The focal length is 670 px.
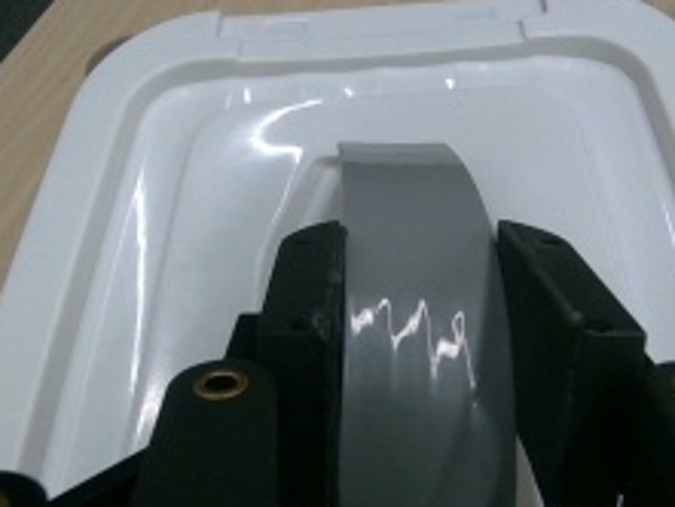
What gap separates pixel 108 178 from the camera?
19.4cm

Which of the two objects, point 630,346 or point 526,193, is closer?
point 630,346

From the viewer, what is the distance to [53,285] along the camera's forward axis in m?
0.175

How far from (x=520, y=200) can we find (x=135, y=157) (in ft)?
0.378

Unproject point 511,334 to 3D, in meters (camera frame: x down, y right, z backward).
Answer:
(0.011, 0.024, -0.093)

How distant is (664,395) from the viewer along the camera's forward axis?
68 mm

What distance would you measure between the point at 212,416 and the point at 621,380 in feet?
0.148

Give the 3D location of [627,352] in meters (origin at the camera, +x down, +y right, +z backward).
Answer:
(0.011, 0.032, -0.073)

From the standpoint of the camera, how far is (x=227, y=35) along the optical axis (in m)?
0.216

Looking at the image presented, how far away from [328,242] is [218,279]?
9.4 centimetres

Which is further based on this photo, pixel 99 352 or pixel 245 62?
pixel 245 62

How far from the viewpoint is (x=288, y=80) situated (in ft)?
0.694

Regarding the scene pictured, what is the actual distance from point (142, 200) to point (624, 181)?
0.139 metres

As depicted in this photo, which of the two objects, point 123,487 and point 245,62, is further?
point 245,62

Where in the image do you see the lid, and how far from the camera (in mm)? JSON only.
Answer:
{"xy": [157, 218], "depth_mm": 196}

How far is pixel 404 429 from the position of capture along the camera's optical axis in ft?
0.280

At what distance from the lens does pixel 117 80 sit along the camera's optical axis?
0.210 m

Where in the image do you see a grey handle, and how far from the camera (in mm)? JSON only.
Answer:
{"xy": [407, 193], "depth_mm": 115}

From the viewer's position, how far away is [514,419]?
0.089 meters
